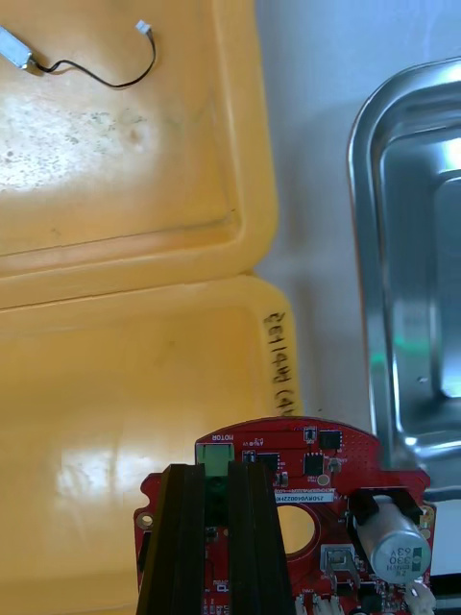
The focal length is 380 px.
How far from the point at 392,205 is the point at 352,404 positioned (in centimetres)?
13.4

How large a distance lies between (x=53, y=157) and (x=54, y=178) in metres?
0.012

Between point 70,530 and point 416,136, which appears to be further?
point 70,530

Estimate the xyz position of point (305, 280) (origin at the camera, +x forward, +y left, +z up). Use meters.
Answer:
(0.238, -0.053, 0.011)

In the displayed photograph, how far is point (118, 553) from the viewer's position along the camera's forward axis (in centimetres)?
29.9

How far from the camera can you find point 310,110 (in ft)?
0.693

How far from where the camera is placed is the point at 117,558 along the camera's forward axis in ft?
0.985

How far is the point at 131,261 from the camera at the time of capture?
16.8 cm

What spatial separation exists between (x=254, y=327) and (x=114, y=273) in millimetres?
68

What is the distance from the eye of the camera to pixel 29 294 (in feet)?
0.569

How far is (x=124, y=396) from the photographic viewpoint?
0.261 metres

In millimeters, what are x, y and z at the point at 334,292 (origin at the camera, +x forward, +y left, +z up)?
(240, -72, 4)

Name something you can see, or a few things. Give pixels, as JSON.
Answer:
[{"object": "round red circuit board", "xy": [316, 459]}]

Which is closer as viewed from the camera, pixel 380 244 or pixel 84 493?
pixel 380 244

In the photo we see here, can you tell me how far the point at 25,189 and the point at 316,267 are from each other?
0.599 feet

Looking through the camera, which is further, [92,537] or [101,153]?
[92,537]

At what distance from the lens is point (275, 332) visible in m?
0.175

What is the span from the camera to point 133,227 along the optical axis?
229 mm
